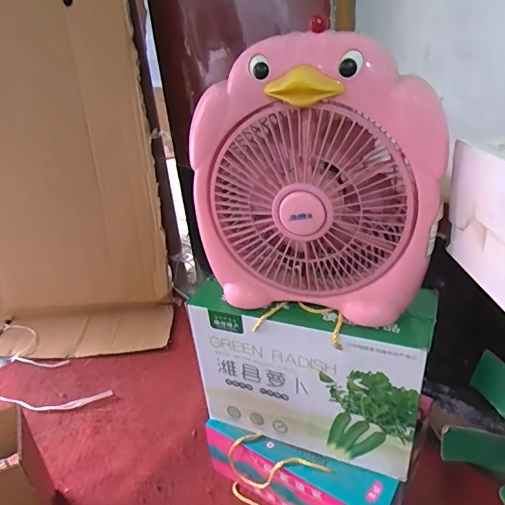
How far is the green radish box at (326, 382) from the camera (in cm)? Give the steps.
Edge pixels: (189, 322), (435, 322)
Real span ≈ 40.1 cm
Span in the image = 435 - 189 = 246 px
Focal length ≈ 440 px
Depth = focal length × real span / span in the image = 440 × 40.1 / 246 = 71.7 cm
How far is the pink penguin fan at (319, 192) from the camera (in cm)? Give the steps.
Edge pixels: (317, 21), (317, 304)
Real span ≈ 37.9 cm
Span in the image = 304 - 21 = 283 px
Depth = focal length × real span / span in the image = 440 × 37.9 / 283 = 58.9 cm
